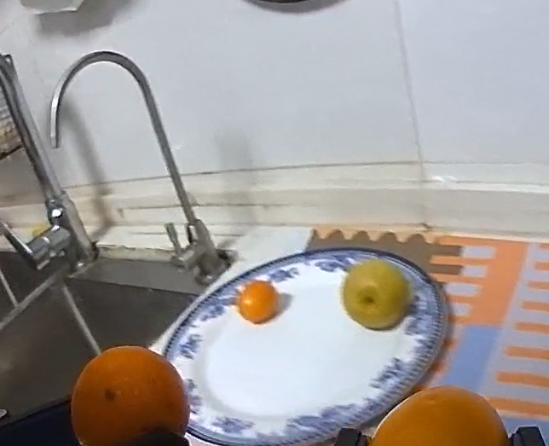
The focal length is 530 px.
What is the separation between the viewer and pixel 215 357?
40.4cm

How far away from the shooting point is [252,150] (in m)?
0.586

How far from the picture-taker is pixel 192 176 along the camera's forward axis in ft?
2.174

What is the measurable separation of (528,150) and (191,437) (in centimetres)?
35.1

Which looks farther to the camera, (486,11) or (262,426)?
(486,11)

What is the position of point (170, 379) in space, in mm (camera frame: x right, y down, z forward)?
(-37, 50, 169)

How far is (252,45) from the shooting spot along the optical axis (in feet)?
1.701

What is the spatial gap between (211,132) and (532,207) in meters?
0.365

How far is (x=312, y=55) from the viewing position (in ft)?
1.592

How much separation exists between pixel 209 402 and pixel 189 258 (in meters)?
0.211

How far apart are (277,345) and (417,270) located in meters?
0.124

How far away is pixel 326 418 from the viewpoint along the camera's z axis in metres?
0.298

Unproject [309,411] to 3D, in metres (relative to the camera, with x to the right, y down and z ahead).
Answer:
(0.019, 0.117, 0.314)

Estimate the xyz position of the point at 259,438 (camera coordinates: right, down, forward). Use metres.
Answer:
(-0.014, 0.127, 0.299)

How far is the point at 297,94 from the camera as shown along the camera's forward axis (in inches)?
20.33

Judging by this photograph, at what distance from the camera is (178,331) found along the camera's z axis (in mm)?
434

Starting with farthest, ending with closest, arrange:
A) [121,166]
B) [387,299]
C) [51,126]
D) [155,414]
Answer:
[121,166] → [51,126] → [387,299] → [155,414]

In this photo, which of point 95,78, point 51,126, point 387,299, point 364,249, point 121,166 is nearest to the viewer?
point 387,299

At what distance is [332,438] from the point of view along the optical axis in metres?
0.295

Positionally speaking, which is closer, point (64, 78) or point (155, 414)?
point (155, 414)

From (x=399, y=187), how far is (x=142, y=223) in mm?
402

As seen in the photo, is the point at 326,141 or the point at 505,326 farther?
the point at 326,141

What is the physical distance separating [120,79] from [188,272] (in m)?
0.271
